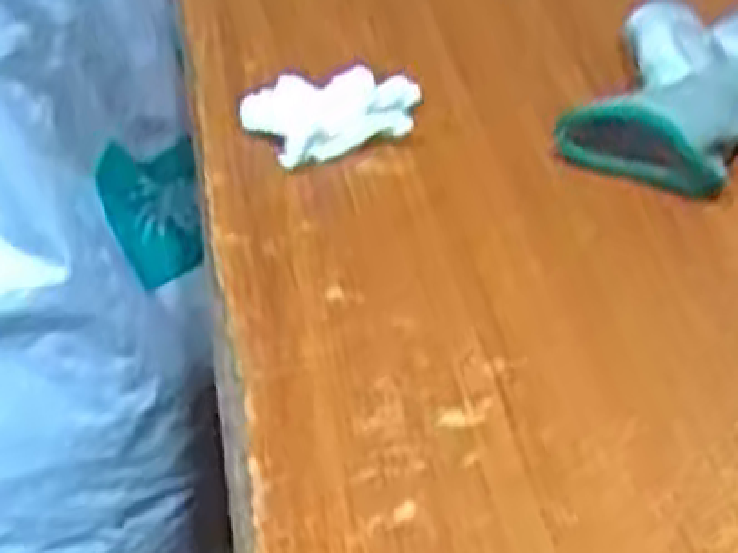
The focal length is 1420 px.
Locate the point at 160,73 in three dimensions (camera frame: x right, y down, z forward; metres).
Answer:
(-0.120, -0.117, 0.822)

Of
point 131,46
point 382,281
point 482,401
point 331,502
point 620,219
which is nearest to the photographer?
point 331,502

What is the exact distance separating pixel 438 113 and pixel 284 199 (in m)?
0.10

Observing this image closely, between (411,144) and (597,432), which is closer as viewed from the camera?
(597,432)

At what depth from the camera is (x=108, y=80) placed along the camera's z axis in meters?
0.80

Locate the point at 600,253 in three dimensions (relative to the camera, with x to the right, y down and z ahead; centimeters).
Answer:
(9.0, -0.9, 55.2)

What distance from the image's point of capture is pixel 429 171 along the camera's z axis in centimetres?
59.5

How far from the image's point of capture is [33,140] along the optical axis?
841 mm

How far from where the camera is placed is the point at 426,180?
59.0 cm

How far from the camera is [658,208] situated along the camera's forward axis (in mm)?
578

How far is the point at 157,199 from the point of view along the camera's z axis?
0.86m

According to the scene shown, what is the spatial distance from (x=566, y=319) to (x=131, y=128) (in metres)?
0.40

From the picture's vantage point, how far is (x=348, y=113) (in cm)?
59.5

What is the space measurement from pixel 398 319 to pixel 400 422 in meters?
0.06

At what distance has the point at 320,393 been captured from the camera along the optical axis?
459mm

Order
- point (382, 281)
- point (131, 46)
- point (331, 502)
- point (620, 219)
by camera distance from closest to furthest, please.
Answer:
point (331, 502)
point (382, 281)
point (620, 219)
point (131, 46)

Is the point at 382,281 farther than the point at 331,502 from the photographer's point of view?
Yes

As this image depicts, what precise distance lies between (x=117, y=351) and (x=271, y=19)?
0.798 feet

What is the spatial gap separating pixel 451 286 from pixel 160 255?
16.53 inches

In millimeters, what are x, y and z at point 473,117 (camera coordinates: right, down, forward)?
(46, -69, 623)

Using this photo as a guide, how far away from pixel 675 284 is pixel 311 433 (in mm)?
165

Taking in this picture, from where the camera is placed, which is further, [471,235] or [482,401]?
[471,235]

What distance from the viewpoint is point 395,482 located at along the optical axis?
0.43m
